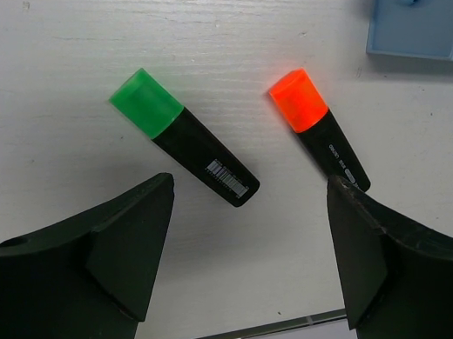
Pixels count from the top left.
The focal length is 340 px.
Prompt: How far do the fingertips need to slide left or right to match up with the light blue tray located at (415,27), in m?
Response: 0.09 metres to the right

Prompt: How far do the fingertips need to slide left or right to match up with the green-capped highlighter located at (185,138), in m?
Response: 0.04 metres to the left

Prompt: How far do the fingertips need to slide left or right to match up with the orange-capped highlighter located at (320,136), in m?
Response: 0.04 metres to the right

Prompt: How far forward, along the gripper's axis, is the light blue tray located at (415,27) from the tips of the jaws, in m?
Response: 0.09 metres

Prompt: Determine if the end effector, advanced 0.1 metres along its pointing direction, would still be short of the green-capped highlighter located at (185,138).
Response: no

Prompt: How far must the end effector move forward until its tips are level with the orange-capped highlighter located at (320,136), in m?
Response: 0.06 metres

